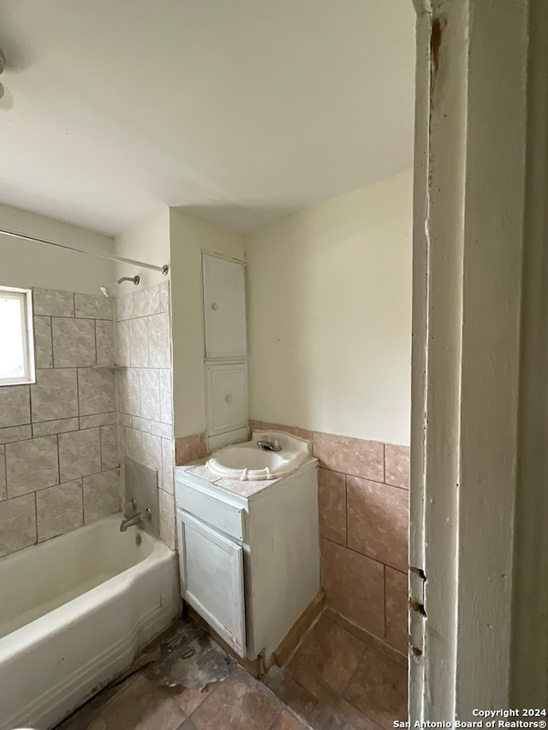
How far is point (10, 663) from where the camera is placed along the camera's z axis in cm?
102

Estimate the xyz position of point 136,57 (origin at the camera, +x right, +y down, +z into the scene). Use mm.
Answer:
(-369, -825, 759)

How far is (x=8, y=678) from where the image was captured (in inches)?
40.1

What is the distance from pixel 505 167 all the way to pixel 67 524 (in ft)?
7.87

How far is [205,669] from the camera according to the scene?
1.31 meters

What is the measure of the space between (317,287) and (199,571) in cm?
161

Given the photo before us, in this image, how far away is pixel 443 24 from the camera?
0.35m

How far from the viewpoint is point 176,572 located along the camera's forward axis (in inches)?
61.8

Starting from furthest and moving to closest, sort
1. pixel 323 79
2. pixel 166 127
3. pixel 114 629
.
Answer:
pixel 114 629
pixel 166 127
pixel 323 79

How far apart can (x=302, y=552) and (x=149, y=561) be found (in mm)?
817

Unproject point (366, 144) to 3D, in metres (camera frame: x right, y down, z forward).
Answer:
(0.36, -0.86, 1.10)

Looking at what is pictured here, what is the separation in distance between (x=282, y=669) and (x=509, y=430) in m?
1.68

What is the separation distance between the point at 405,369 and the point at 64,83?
1573 mm

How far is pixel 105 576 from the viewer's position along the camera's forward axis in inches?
70.6

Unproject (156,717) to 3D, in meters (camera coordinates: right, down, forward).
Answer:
(-0.47, 1.41, 1.13)

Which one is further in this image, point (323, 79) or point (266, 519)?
point (266, 519)

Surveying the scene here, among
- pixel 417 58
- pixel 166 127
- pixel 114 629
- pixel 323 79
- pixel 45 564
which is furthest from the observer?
pixel 45 564

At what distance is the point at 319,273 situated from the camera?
1.58 meters

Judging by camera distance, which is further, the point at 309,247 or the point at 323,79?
the point at 309,247

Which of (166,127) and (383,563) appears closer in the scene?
(166,127)

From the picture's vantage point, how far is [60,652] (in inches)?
44.6

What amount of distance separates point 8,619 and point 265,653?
1.36 m

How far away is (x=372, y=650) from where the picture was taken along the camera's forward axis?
4.56 ft
